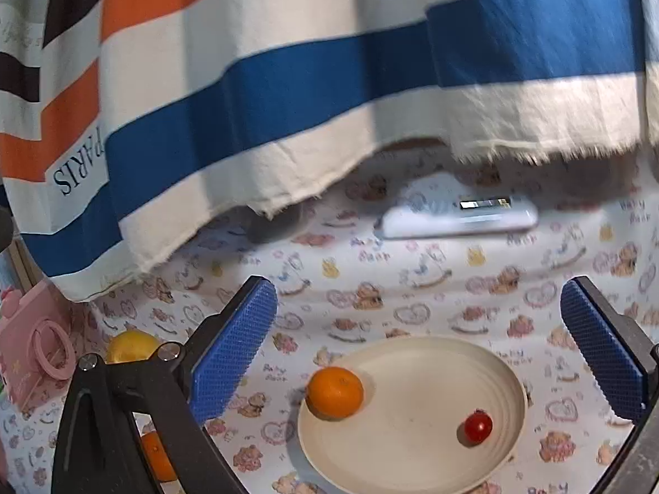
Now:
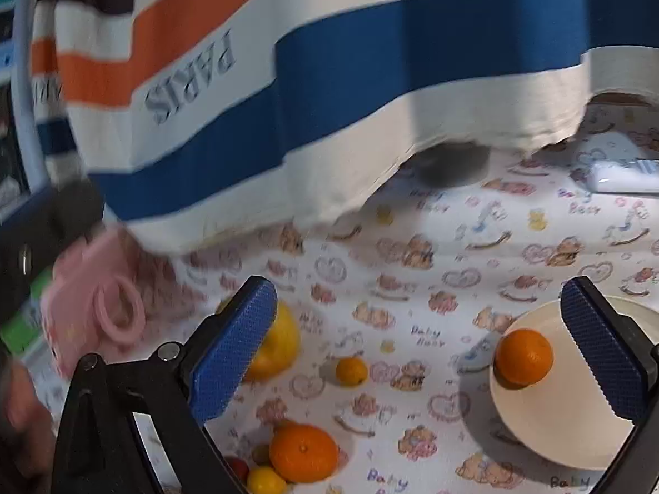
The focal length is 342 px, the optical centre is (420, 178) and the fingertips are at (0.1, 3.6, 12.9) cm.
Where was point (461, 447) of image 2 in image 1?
[279, 466]
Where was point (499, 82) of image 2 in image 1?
[244, 157]
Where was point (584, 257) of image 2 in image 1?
[390, 300]
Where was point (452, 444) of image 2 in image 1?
[273, 462]
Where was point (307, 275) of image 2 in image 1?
[181, 320]
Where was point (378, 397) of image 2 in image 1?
[227, 420]
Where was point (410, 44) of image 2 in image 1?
[195, 132]
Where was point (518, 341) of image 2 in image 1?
[325, 379]
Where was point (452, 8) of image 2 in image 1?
[218, 98]
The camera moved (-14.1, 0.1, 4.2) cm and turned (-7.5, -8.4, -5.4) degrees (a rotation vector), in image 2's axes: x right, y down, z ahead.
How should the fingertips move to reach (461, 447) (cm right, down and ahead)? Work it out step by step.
Same point in image 1: (279, 466)
Lens distortion: too large to triangulate
Depth by eye ≈ 20.0 cm
Right of the camera ≈ 3.1 cm
Down from the camera ≈ 20.4 cm
Offset = (right, down, depth) - fingertips = (3.1, 20.4, 20.0) - (0.1, 3.6, 12.9) = (3.0, 16.8, 7.1) cm
Would closing now pinch that exact spot? no
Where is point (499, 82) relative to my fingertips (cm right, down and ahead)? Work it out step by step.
Same point in image 1: (244, 157)
Lens distortion: too large to triangulate
Depth by eye ≈ 19.8 cm
Right of the camera ≈ 4.8 cm
Down from the camera ≈ -5.9 cm
Offset = (right, down, depth) - fingertips = (4.8, -5.9, 19.8) - (0.1, 3.6, 12.9) = (4.7, -9.5, 6.9) cm
Would closing now pinch that exact spot? no
